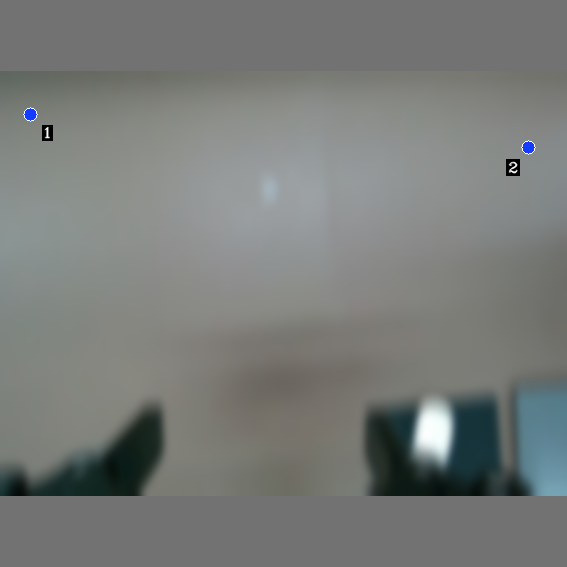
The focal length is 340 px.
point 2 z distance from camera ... 0.52 m
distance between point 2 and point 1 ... 0.78 m
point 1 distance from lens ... 0.54 m
